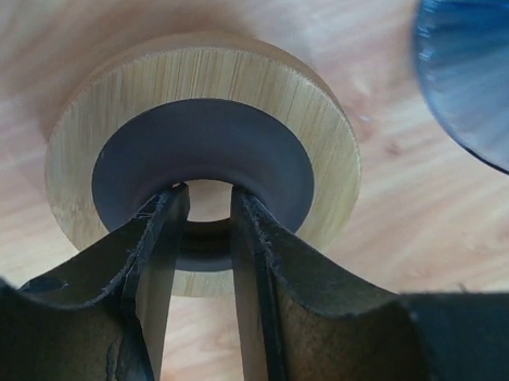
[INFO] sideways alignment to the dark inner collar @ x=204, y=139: Right 0.1cm
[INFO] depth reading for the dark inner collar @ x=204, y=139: 13.4cm
